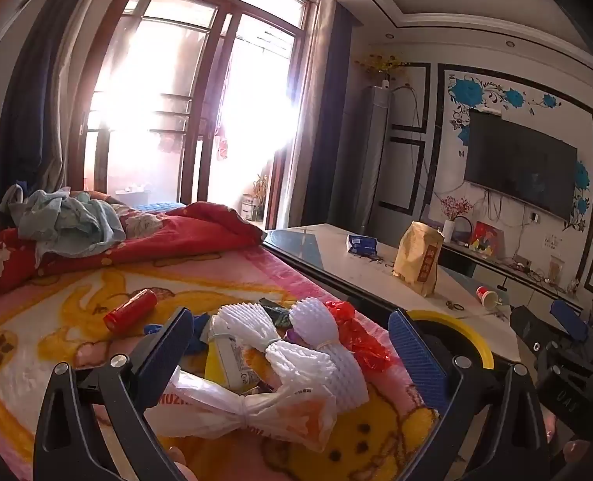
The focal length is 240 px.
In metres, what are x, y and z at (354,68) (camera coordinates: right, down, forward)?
(0.643, -1.879, 2.054)

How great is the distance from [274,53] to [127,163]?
2.231 metres

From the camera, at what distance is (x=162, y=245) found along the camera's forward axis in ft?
1.540

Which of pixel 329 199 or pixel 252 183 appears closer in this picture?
pixel 329 199

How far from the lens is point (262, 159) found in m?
2.795

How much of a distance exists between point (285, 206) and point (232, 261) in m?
1.585

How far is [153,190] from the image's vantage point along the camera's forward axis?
1448mm

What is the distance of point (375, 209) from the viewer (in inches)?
101.08

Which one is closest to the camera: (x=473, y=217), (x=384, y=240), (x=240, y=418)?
(x=240, y=418)

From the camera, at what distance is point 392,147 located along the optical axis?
2351 mm

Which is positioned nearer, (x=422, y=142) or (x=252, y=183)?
(x=422, y=142)

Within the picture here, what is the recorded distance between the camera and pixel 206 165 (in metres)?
1.649

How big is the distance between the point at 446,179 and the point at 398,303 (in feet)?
6.230

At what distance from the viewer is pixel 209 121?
5.024 ft

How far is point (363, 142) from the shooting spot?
7.214 ft

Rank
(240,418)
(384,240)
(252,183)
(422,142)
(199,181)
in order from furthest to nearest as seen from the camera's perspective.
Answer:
(252,183)
(384,240)
(422,142)
(199,181)
(240,418)

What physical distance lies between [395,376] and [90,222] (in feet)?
2.108

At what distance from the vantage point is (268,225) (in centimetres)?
229.0

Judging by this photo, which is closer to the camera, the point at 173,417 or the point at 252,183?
the point at 173,417

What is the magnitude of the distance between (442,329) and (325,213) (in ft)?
6.140

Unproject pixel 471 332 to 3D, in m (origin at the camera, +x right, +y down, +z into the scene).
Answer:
(0.443, 0.228, 0.451)

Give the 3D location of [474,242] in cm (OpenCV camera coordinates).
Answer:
(167.7, 0.6, 179.9)

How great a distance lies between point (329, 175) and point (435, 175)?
1113 millimetres
